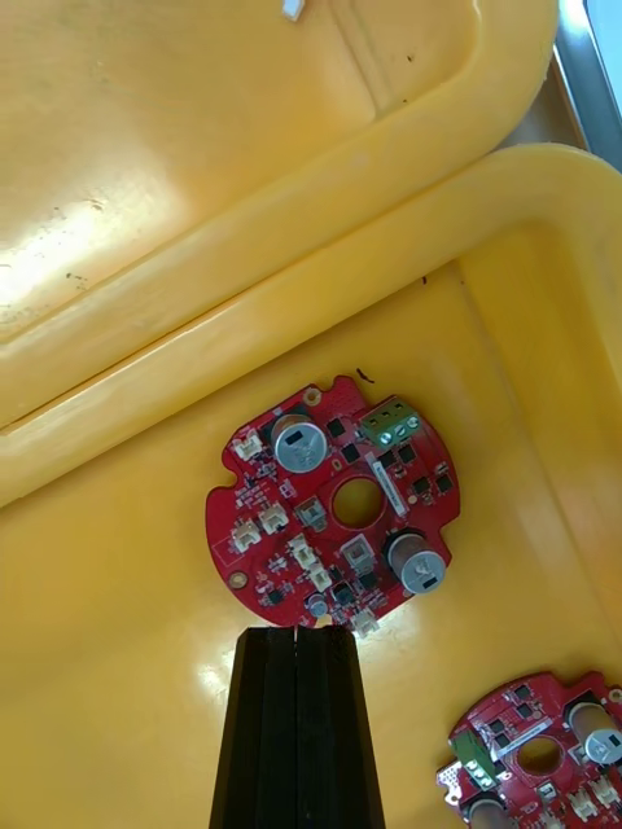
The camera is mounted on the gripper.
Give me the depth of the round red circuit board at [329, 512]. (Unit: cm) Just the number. 17.8
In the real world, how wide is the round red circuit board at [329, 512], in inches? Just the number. 3.6
